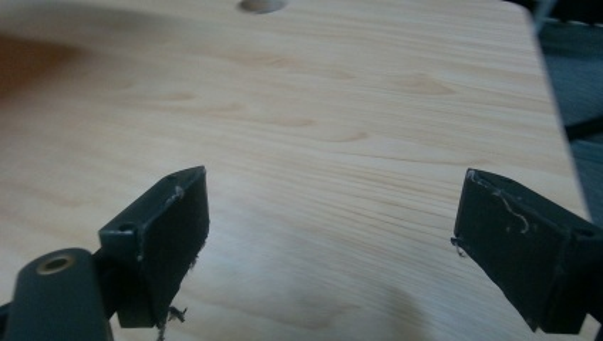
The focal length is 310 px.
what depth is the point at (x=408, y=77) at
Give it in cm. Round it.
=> Looks like 22 centimeters.
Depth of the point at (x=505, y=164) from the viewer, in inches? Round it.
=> 6 inches.
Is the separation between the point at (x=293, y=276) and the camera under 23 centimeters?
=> Yes
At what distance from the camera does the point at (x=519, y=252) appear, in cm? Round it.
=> Close to 7 centimeters.
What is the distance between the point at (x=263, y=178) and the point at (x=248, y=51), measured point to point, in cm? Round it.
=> Roughly 14 centimeters.
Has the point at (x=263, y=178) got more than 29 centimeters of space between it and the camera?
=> No
